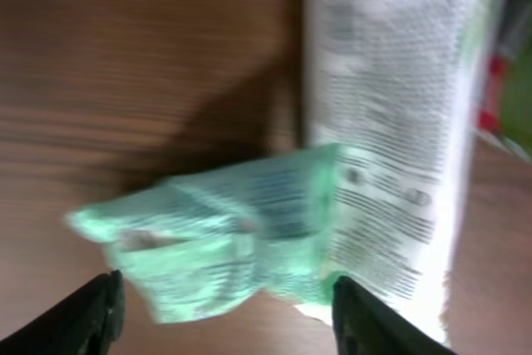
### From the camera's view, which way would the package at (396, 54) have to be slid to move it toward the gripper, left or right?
left

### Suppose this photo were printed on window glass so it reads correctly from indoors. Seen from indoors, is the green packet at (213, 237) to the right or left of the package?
left

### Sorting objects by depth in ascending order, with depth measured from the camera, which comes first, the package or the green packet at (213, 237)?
the package

